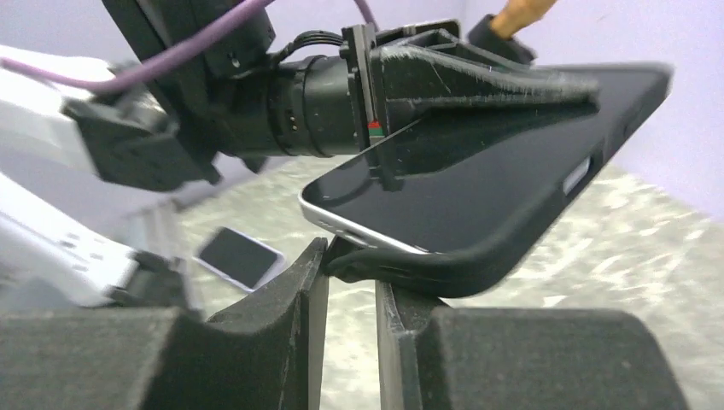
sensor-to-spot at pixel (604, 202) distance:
0.58 metres
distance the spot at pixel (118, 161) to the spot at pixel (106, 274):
0.23 metres
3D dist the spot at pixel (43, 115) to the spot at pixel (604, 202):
0.67 metres
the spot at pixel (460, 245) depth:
0.09 metres
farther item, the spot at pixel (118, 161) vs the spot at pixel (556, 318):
the spot at pixel (118, 161)
